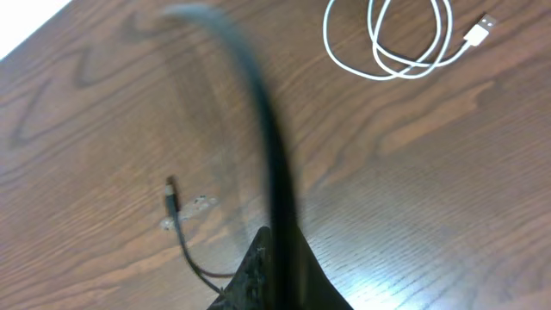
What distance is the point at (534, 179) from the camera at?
259 mm
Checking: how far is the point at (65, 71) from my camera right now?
362 mm
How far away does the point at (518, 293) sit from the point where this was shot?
267 mm
